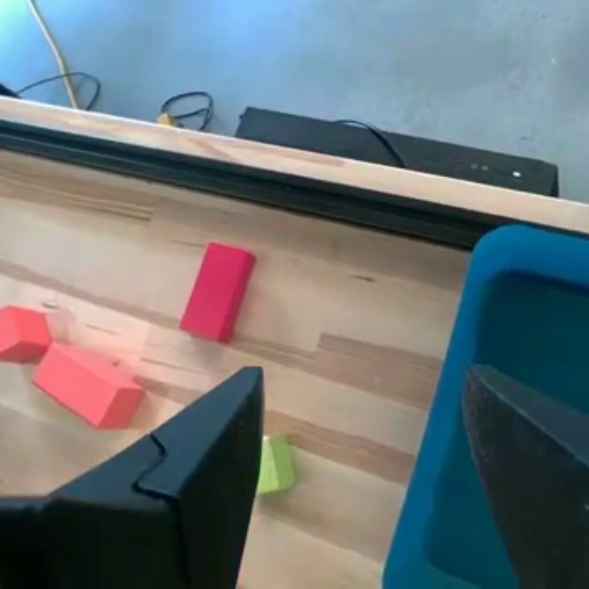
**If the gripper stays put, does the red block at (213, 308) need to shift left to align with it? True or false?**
False.

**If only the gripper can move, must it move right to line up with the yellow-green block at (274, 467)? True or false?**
False.

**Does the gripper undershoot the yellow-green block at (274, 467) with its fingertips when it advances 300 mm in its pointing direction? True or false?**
False.

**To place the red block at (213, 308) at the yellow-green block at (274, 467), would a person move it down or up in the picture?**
Down.

